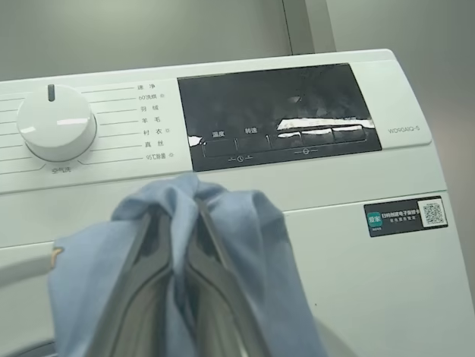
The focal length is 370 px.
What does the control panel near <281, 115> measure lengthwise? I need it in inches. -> 6.2 inches
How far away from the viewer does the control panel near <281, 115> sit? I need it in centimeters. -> 30.6 centimeters
